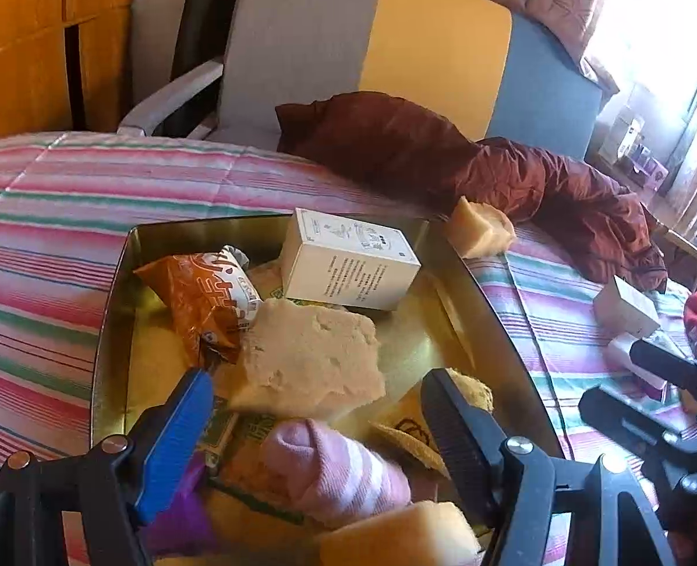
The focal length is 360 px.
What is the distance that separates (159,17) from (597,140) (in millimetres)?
1707

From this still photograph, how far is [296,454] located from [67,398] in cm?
17.9

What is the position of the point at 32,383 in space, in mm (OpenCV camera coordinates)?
(-239, 80, 186)

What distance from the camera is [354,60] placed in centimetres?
81.2

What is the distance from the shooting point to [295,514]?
0.595 feet

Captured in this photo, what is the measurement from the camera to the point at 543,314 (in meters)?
0.37

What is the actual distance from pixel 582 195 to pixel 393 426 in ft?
1.58

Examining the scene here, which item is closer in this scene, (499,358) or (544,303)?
(499,358)

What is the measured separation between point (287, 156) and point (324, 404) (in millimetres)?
376

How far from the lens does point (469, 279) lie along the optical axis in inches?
11.61

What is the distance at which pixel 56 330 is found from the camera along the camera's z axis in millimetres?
222

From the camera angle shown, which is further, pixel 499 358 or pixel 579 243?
pixel 579 243

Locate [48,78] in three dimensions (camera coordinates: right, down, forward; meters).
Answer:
(-0.823, -0.576, 0.605)

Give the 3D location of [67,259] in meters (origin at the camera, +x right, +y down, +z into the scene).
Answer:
(-0.273, -0.021, 0.272)

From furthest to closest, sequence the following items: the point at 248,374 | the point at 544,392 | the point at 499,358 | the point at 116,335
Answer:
the point at 544,392 → the point at 499,358 → the point at 116,335 → the point at 248,374

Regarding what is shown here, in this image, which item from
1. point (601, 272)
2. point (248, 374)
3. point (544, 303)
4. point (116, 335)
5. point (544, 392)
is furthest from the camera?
point (601, 272)

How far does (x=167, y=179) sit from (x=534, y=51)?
1009 millimetres

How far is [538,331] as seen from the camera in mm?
347

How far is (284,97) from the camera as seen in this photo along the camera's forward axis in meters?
0.88

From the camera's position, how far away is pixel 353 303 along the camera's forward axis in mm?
282

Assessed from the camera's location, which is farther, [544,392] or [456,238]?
[456,238]

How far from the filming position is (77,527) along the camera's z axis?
135mm

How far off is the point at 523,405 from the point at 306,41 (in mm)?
941
